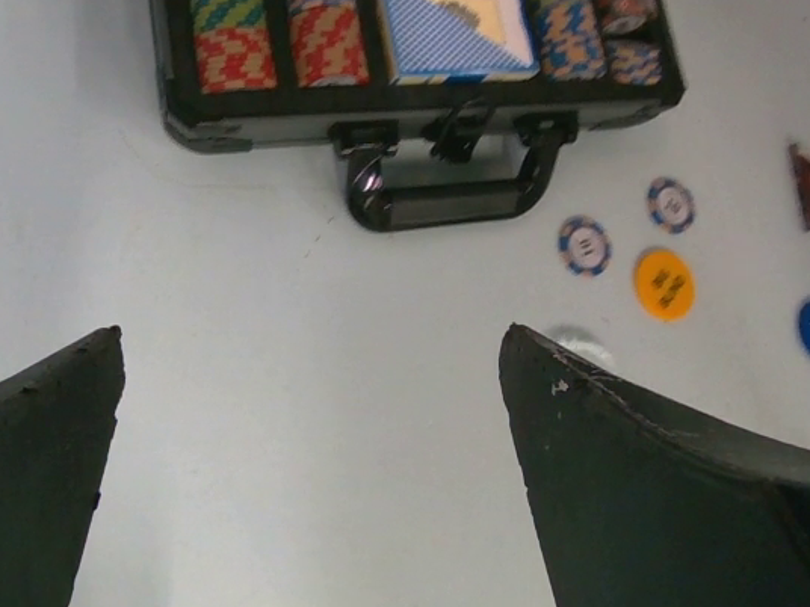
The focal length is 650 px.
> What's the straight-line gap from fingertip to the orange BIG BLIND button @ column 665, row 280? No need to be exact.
~39 cm
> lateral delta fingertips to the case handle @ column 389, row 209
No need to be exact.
4 cm right
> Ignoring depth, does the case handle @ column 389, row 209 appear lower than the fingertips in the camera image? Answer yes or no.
No
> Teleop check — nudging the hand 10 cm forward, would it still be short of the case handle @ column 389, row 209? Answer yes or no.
Yes
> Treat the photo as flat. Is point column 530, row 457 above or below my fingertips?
Below
